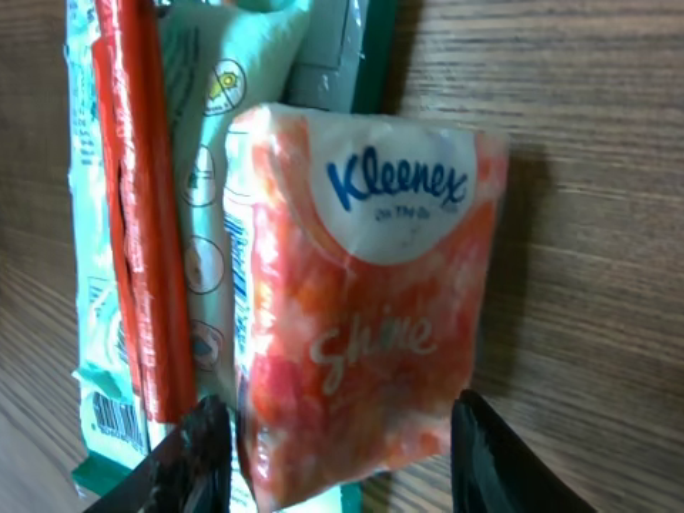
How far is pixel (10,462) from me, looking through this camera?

Depth: 0.31 m.

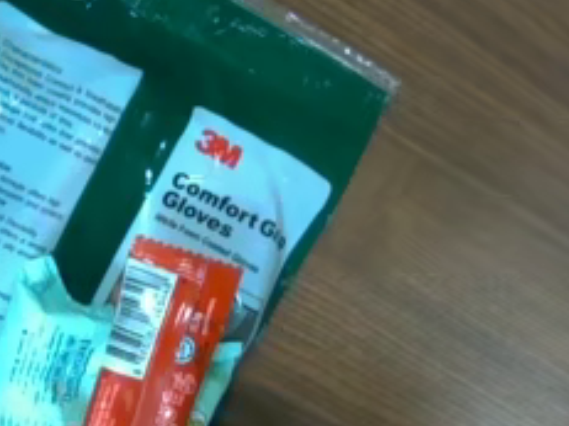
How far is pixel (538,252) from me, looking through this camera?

Depth: 0.35 m.

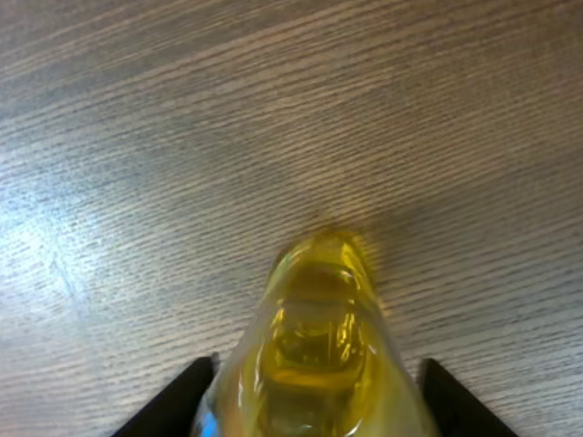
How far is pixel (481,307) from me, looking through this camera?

Depth: 0.19 m.

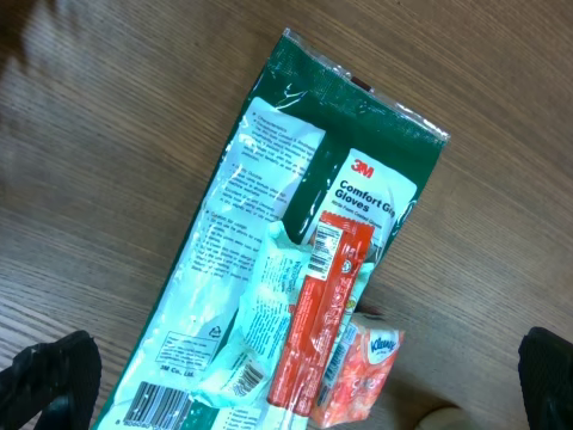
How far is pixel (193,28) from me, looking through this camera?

Depth: 0.25 m.

